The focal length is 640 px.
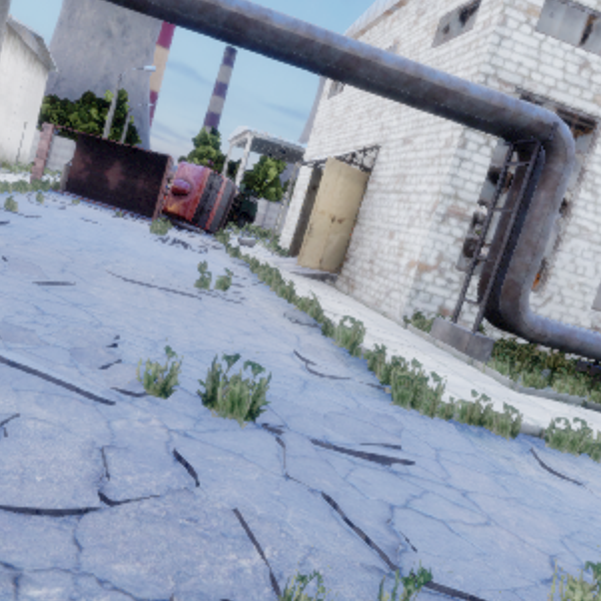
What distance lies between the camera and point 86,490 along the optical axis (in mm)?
3357

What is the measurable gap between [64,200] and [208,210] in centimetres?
776

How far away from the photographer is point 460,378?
11.2 meters

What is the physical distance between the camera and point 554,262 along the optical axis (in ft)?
62.1

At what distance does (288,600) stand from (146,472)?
4.77ft

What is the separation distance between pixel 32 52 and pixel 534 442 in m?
43.9

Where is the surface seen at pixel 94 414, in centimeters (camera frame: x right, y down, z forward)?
(-150, 82, 453)

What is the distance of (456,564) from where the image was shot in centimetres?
391

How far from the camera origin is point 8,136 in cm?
4132

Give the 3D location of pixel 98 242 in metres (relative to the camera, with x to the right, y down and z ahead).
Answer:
(-4.92, -1.40, 15.19)

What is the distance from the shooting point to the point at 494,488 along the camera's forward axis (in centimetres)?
571

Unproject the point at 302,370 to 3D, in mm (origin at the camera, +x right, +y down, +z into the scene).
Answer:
(1, 882, 8050)

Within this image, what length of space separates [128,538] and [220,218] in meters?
30.8

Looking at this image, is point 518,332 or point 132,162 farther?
point 132,162

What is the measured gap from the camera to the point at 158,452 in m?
4.23

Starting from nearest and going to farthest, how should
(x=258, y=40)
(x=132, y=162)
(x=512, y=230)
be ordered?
1. (x=258, y=40)
2. (x=512, y=230)
3. (x=132, y=162)

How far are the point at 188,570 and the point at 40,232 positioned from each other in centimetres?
1235

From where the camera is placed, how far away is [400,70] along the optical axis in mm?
12328

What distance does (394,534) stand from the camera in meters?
4.04

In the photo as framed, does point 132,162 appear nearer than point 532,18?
No

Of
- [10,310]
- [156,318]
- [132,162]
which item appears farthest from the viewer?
[132,162]

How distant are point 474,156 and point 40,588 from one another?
55.8 feet

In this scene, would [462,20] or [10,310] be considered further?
[462,20]
